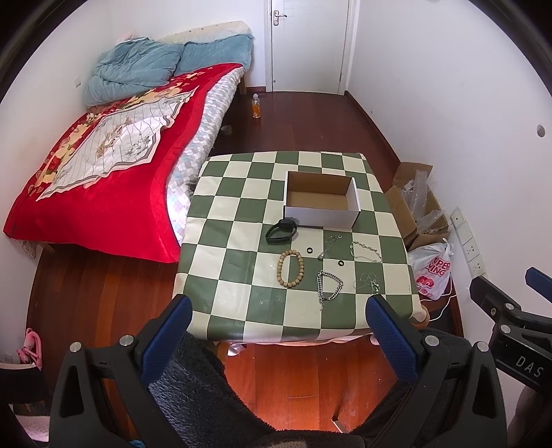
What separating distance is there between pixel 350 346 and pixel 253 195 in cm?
69.9

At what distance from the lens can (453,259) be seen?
79.4 centimetres

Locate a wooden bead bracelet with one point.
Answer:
(291, 269)

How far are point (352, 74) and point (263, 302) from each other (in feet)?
8.298

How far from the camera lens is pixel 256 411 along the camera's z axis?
0.602 meters

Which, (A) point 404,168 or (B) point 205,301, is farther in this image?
(A) point 404,168

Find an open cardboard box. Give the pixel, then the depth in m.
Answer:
(321, 210), 0.474 m

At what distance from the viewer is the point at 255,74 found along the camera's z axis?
6.272ft

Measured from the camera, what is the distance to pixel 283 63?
1.786 metres

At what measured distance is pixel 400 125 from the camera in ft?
3.896

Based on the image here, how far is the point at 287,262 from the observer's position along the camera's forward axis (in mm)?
477

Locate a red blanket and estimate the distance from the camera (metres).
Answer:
(104, 179), 0.567 metres

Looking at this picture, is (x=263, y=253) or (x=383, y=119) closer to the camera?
(x=263, y=253)

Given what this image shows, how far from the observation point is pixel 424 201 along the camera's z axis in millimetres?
967

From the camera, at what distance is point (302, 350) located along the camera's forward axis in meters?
0.746

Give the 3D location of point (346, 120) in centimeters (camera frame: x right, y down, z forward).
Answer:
(65.6, -106.5, 172.1)

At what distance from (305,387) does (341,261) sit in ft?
1.859

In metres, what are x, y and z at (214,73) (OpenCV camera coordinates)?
(-0.480, -1.217, 1.223)

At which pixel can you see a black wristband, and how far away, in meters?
[281,232], 0.521 meters

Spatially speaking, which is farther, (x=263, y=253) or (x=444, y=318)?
(x=444, y=318)

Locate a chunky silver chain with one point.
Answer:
(329, 285)

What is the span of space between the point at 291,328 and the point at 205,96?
1.186 metres

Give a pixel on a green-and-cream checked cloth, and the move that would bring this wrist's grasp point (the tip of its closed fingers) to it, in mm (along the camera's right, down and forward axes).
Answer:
[235, 283], offset (-92, 74, 319)
